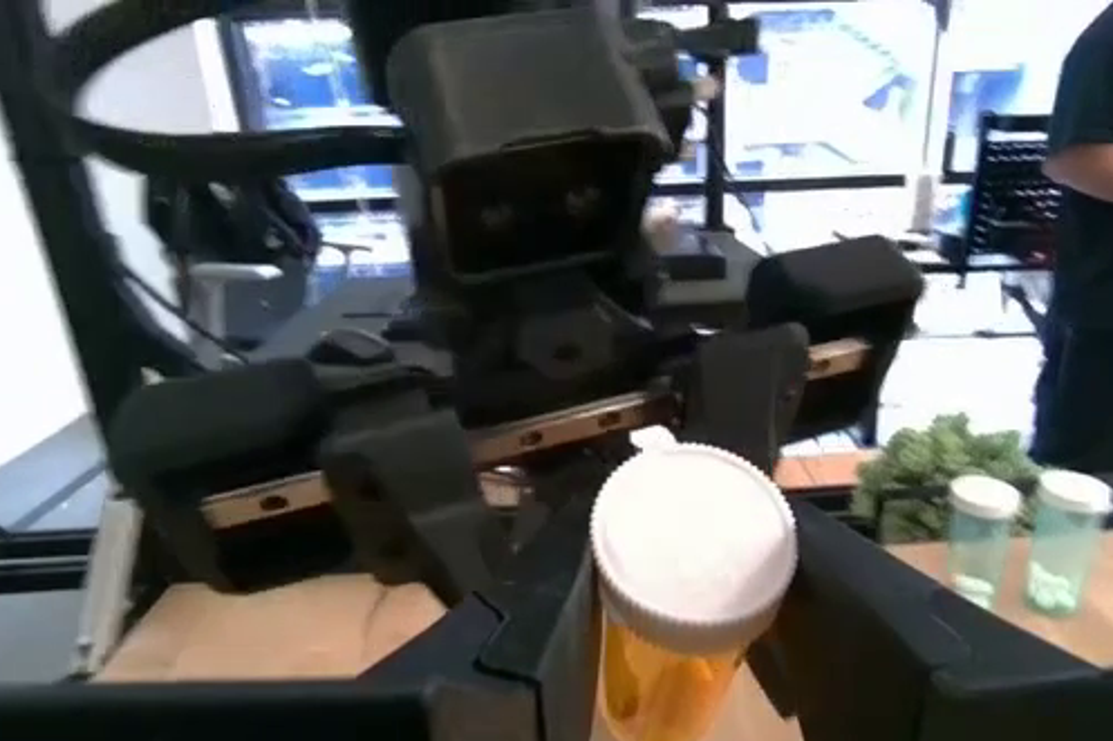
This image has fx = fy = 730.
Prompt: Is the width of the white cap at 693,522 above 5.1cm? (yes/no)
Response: No

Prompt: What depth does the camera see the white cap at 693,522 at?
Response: I'd say 9.3cm.

